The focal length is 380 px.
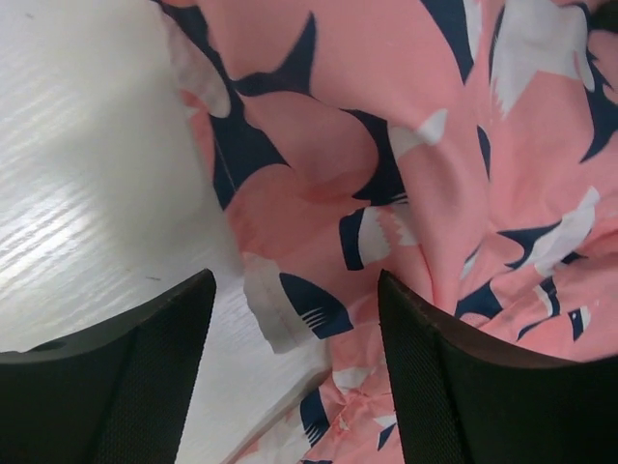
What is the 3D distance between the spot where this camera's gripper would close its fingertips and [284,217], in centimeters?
2.5

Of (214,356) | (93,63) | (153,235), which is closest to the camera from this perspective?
(93,63)

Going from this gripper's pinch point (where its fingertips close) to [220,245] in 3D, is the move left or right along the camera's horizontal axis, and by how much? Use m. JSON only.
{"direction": "left", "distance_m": 0.036}

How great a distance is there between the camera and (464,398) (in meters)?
0.07

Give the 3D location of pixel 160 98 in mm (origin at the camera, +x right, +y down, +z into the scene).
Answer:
(-61, -57, 155)

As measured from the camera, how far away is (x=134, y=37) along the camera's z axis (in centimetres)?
14.7

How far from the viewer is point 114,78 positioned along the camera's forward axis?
0.483ft

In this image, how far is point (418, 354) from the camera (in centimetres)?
9.3

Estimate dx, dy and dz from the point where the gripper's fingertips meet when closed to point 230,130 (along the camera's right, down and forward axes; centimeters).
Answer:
(-2.6, -5.9, 0.3)

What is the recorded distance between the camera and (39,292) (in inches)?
6.11

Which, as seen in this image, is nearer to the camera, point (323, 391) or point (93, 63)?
point (93, 63)

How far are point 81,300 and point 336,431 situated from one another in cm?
15.7

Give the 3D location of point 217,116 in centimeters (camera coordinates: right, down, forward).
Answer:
(-3.7, -4.8, 15.2)

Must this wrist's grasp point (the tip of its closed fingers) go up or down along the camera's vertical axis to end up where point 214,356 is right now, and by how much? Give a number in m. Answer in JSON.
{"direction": "down", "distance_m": 0.045}

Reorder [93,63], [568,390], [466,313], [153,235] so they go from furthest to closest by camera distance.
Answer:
1. [466,313]
2. [153,235]
3. [93,63]
4. [568,390]

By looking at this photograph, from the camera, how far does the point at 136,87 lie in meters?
0.15

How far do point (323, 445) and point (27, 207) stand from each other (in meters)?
0.20

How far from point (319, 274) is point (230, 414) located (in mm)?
109

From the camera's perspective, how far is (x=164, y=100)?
0.16 metres

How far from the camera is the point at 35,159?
144 millimetres

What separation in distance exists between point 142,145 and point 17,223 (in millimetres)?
56

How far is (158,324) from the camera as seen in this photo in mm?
96

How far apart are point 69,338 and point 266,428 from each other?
0.531 feet

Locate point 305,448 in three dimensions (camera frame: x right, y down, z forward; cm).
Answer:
(-0.2, 12.8, 22.7)

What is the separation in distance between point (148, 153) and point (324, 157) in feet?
0.24

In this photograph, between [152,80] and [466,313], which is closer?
[152,80]
